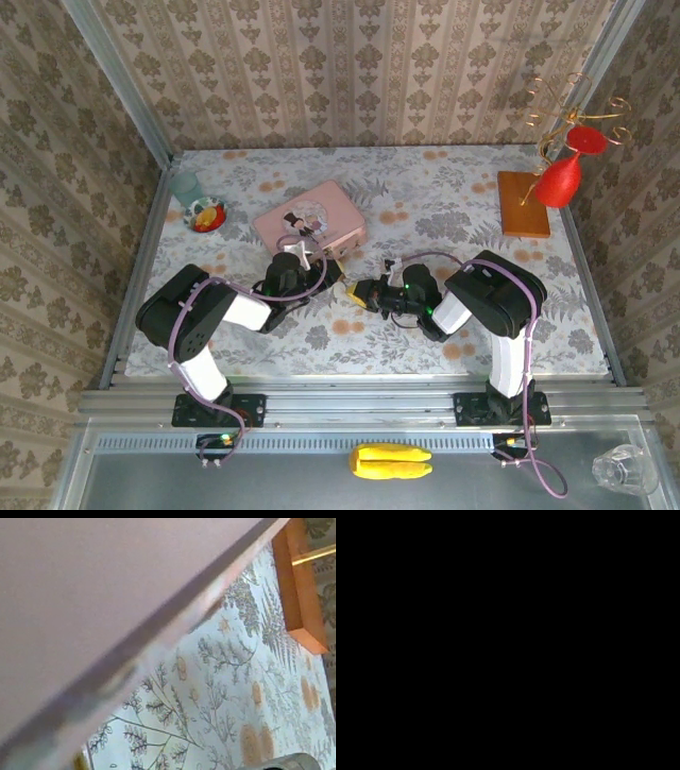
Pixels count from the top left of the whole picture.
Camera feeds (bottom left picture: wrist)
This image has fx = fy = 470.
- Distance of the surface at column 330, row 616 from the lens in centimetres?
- 72.6 cm
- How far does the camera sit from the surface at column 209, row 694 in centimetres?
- 29.6 cm
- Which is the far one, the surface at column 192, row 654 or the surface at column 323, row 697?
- the surface at column 323, row 697
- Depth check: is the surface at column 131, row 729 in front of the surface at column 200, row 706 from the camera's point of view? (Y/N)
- Y
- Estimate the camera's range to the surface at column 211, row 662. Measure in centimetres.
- 31.2 cm
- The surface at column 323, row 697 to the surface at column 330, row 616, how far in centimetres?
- 16.0 cm
